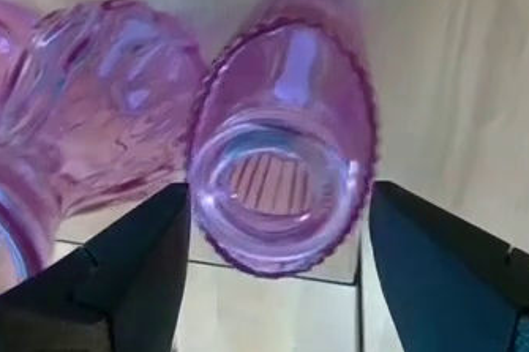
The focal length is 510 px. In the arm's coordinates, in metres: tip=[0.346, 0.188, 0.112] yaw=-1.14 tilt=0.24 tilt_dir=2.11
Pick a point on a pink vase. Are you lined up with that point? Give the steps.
Pink vase: pixel (281, 171)
Going straight down, the gripper lands at: (287, 207)
Error right in the picture: about -0.002 m
Error up in the picture: about 0.008 m
Picture right, in the arm's axes = (cos(yaw), sin(yaw)) = (cos(-1.14), sin(-1.14)) = (0.418, -0.909)
Picture up, in the arm's axes = (-sin(yaw), cos(yaw)) = (0.909, 0.418)
Move = error right * picture right + error up * picture up = -0.002 * (0.418, -0.909) + 0.008 * (0.909, 0.418) = (0.006, 0.005) m
New position = tip + move = (0.346, 0.188) + (0.006, 0.005) = (0.352, 0.193) m
Distance to move = sqrt(0.006^2 + 0.005^2) = 0.008 m
Lined up (within 0.02 m)? 0.008 < 0.02, so yes
